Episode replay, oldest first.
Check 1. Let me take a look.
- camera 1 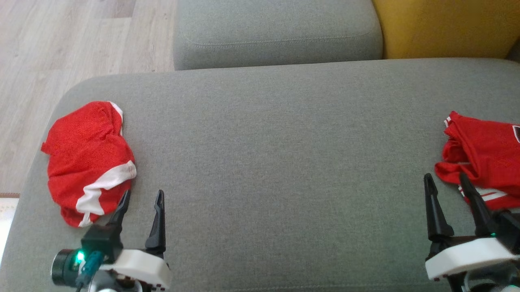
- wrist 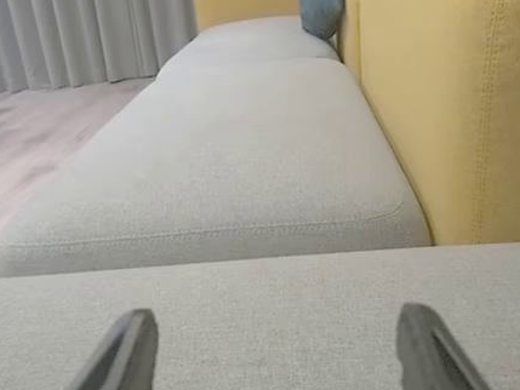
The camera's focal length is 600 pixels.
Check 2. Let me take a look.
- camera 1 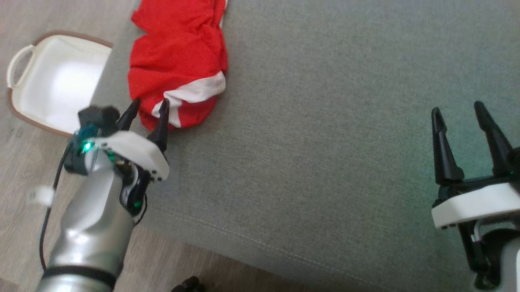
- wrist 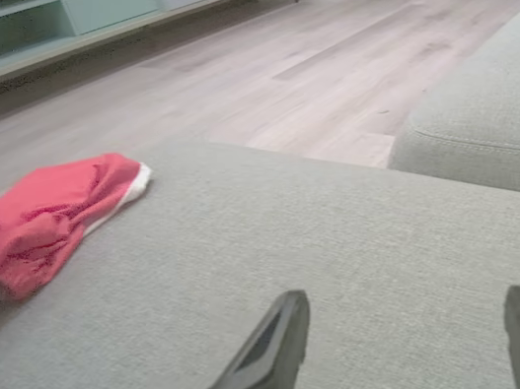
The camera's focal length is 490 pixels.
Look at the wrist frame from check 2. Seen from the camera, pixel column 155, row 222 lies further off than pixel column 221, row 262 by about 0.08 meters.
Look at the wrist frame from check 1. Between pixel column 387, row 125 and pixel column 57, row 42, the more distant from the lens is pixel column 57, row 42.
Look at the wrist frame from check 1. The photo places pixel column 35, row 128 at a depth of 2.92 meters.
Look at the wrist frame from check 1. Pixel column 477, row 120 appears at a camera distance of 0.62 meters.
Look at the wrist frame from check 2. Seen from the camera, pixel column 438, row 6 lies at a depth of 2.58 meters.
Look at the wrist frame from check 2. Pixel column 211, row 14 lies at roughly 3.16 meters from the camera.
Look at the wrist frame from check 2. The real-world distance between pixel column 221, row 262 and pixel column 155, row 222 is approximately 0.09 meters.
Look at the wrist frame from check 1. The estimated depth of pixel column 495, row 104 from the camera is 0.60 meters.
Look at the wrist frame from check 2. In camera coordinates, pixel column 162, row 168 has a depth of 0.53 meters.
